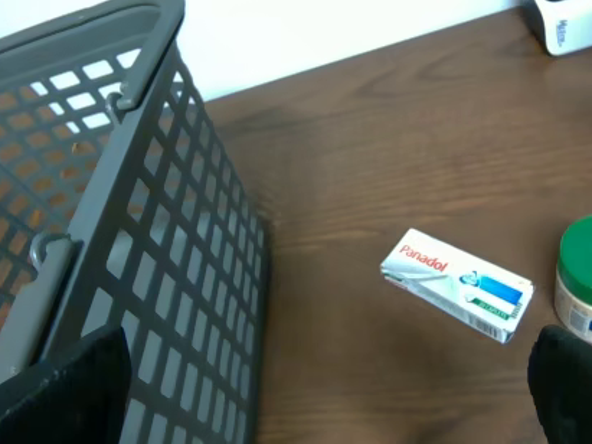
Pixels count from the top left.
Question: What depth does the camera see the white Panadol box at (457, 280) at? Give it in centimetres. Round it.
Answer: Close to 39 centimetres.

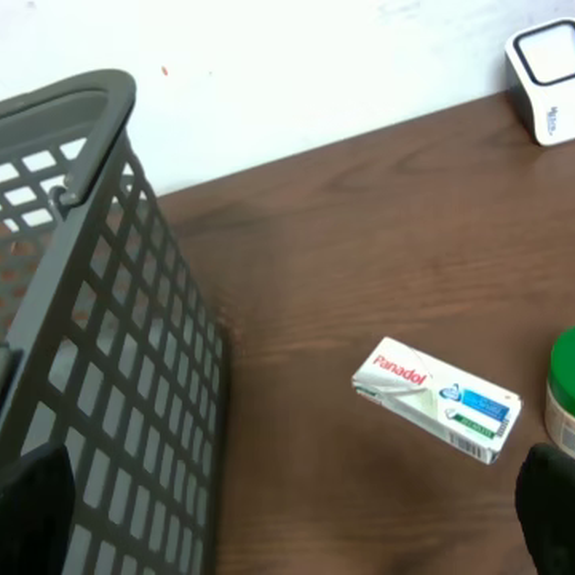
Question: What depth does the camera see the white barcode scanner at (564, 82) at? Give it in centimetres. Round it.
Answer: Close to 54 centimetres.

